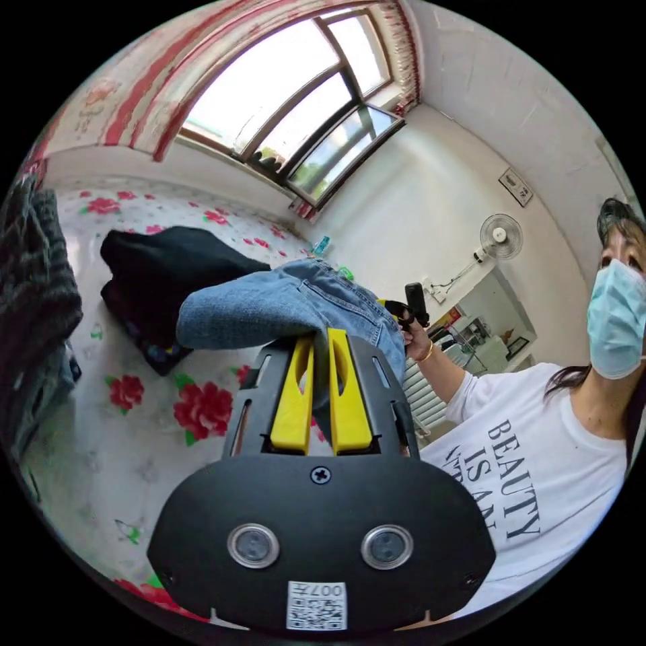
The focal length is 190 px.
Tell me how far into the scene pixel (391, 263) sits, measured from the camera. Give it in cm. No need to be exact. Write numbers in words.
one hundred ninety centimetres

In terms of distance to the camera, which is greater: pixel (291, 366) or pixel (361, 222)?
pixel (361, 222)

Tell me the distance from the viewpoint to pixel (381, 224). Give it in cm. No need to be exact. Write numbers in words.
one hundred eighty-three centimetres

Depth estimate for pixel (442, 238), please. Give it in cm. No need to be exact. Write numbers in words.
one hundred sixty-four centimetres

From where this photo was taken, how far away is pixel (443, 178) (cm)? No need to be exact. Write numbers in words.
one hundred forty-two centimetres

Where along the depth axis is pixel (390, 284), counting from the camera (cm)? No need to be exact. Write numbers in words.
one hundred ninety-six centimetres

